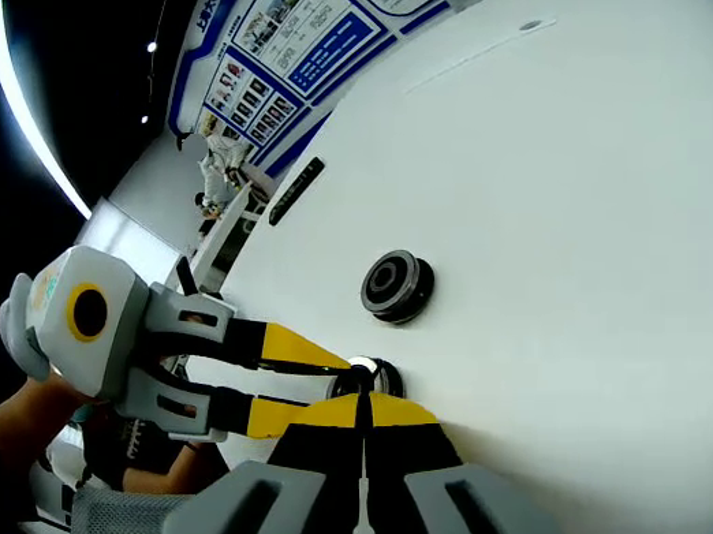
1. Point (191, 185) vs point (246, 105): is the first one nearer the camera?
nope
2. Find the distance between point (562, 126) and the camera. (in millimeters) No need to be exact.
142 mm
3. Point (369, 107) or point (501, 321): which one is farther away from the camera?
point (369, 107)
